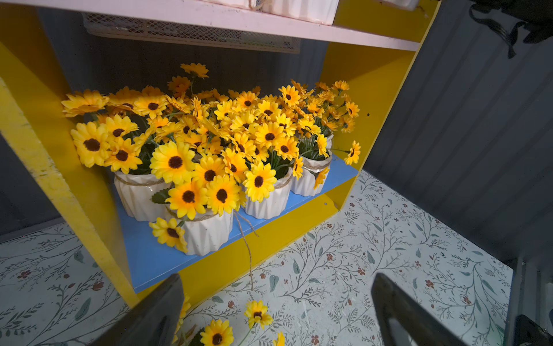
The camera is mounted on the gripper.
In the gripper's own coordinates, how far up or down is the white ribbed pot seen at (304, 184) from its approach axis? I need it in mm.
It's 99 mm down.
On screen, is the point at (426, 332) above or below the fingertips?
In the 2D image, the point at (426, 332) is below the fingertips.
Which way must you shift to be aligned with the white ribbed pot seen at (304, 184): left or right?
Right!
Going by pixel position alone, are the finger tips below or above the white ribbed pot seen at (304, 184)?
In the image, the finger tips are below the white ribbed pot seen at (304, 184).
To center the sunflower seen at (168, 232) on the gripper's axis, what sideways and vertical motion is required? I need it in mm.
The gripper should go 91 mm to the left and 27 mm down.
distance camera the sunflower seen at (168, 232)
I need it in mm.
It's 163 mm away.
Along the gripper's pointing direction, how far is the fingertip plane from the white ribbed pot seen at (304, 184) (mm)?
Looks like 262 mm.
